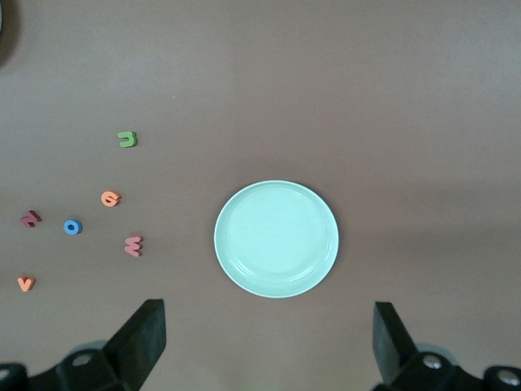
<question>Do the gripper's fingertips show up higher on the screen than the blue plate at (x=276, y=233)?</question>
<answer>no</answer>
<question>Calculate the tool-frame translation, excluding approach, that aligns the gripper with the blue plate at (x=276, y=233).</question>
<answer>left: 1.7 cm, down: 7.5 cm</answer>
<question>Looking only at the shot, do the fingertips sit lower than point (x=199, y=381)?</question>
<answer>no</answer>
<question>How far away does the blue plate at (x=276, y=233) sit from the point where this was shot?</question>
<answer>58.2 cm</answer>
